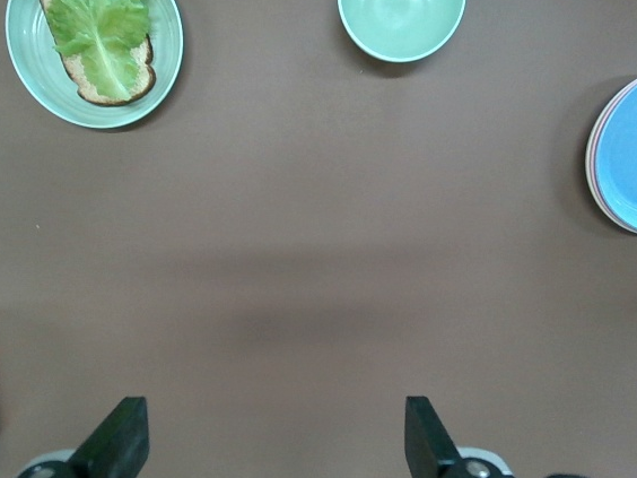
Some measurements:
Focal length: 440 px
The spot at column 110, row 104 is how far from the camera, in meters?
~0.501 meters
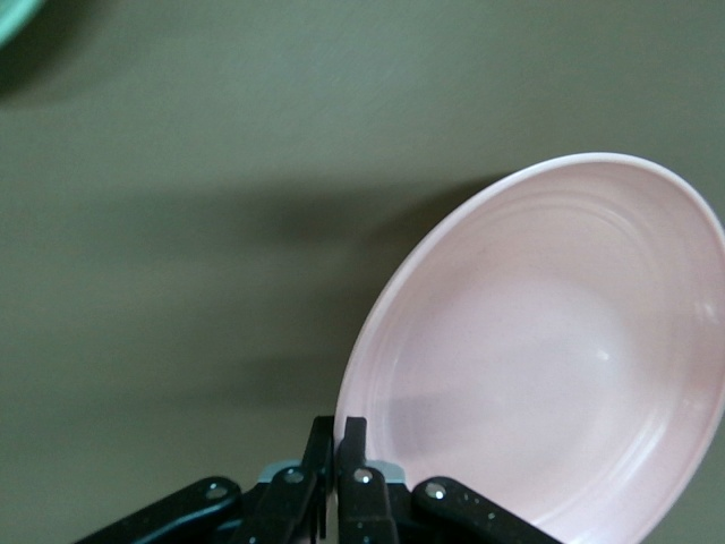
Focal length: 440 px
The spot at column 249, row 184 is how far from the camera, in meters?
~0.184 meters
